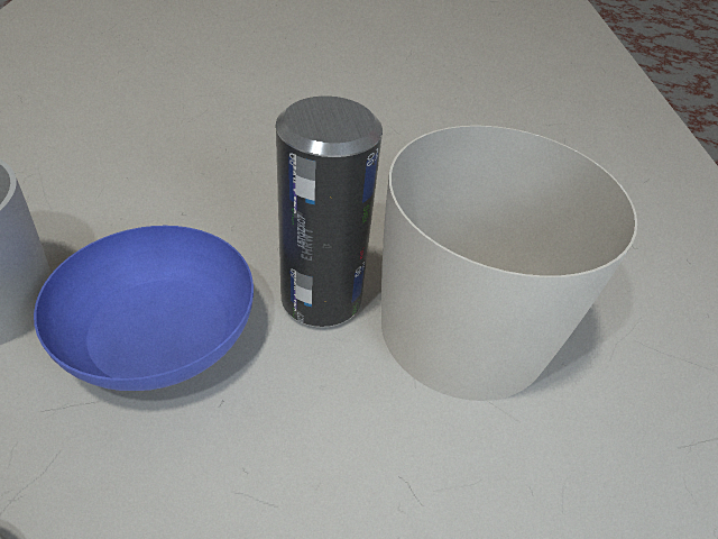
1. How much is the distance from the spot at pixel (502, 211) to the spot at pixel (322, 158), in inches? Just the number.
6
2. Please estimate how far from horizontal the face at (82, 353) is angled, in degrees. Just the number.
43
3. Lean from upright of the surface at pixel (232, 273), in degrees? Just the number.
28
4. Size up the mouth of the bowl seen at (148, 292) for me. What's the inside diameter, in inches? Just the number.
4
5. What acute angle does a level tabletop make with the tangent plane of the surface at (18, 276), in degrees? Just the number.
87
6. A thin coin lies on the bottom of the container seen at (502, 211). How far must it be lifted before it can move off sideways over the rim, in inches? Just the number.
4
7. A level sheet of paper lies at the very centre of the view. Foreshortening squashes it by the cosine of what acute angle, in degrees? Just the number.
45
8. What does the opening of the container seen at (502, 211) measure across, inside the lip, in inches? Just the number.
5
